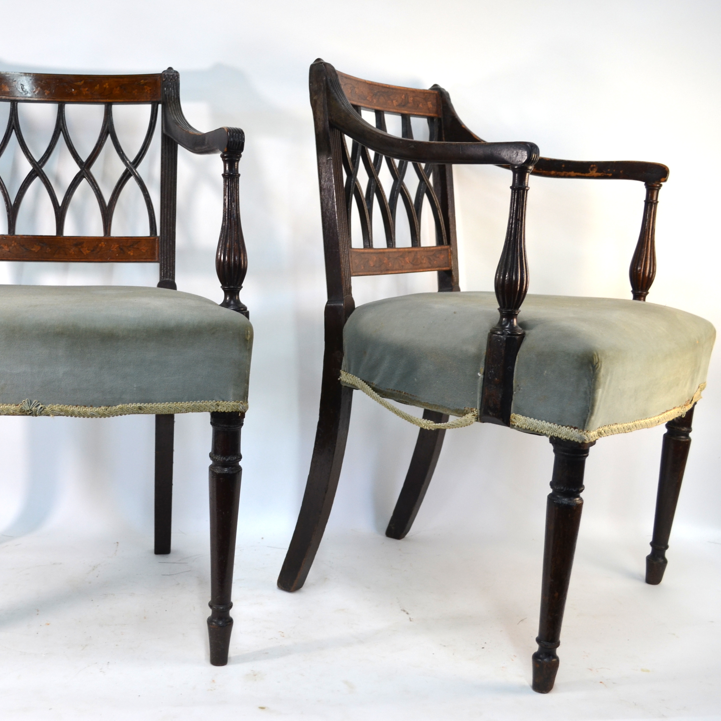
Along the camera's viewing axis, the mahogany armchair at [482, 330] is 4.1 feet out.
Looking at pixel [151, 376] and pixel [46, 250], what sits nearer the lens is pixel [151, 376].
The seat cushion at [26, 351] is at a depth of 4.0 feet.
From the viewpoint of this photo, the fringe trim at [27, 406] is 4.1 feet away.
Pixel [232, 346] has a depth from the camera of 4.2 feet.
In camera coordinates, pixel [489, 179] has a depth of 6.1 feet.
